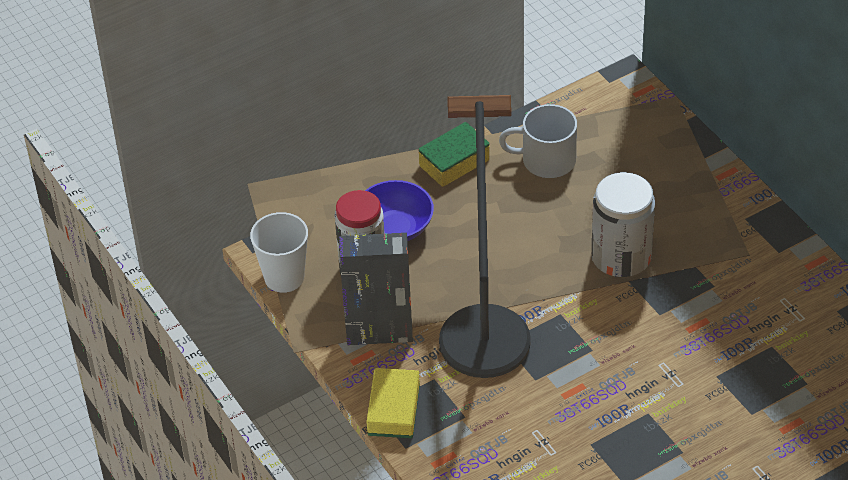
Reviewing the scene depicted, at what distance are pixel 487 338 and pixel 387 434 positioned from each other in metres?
0.209

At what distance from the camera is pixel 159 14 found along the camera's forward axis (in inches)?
138.94

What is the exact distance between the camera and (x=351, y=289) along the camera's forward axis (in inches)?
126.37

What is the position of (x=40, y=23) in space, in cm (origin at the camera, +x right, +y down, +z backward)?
(-85.7, -48.4, -511.0)

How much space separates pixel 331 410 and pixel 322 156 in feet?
2.016

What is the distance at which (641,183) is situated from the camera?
10.841 feet

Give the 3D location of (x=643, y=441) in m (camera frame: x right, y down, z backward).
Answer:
(0.304, 0.280, -3.172)

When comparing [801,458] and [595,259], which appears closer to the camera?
[801,458]

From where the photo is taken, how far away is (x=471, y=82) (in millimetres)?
4056

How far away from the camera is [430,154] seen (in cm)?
349.8

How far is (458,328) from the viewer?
3.294m

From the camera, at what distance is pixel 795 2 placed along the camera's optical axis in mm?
3244

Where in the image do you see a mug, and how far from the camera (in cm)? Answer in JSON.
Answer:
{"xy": [546, 140], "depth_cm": 355.9}

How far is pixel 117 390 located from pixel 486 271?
0.572m

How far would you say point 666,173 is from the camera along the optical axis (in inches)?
138.15

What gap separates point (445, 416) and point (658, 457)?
0.304m

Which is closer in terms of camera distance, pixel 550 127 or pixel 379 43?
pixel 550 127

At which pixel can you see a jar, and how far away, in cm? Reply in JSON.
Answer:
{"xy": [622, 225], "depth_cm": 328.1}
